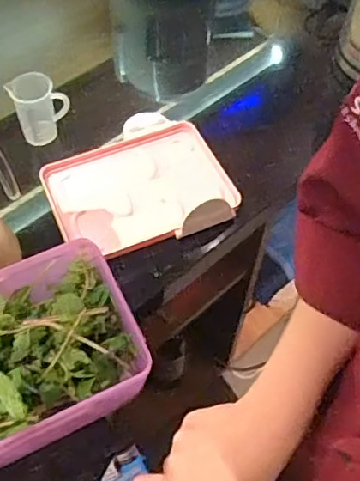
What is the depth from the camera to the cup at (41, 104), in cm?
70.6
